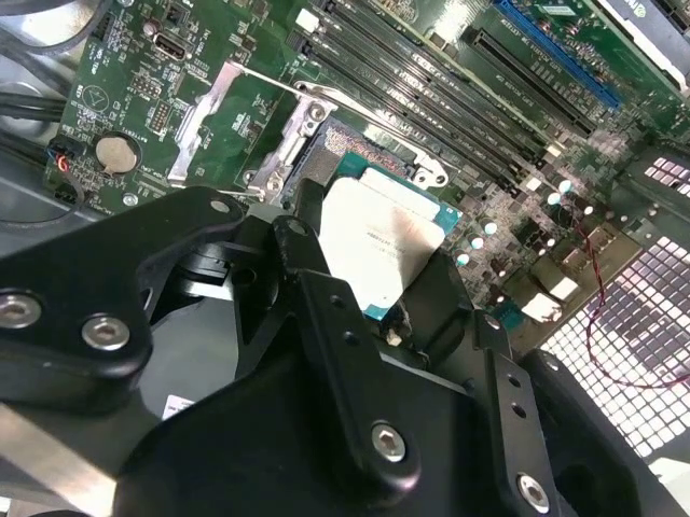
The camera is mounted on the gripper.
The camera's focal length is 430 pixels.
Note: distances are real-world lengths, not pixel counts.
Operator: The spot at (559, 165) and the spot at (122, 379): distance?
Robot: They're about 265 millimetres apart.
Operator: quick q: the spot at (128, 161) farther from cam than the spot at (122, 379)?
Robot: Yes
Operator: Judging by depth only, is the spot at (559, 165) nearer to the viewer than the spot at (450, 221)?
Robot: No
Operator: what is the distance from camera to the spot at (647, 181) minus the distance to the spot at (302, 256)
Robot: It's 143 millimetres farther away.
Operator: Please tell me the depth of the spot at (376, 245) as seen from the camera.
Robot: Looks like 144 millimetres.
Operator: How far apart are the spot at (450, 221) and the spot at (302, 256) in real space, point to point?
Robot: Roughly 63 millimetres in a straight line.
Operator: How much distance lies between the spot at (376, 245) and the spot at (128, 161), point to point?
Robot: Close to 156 millimetres.
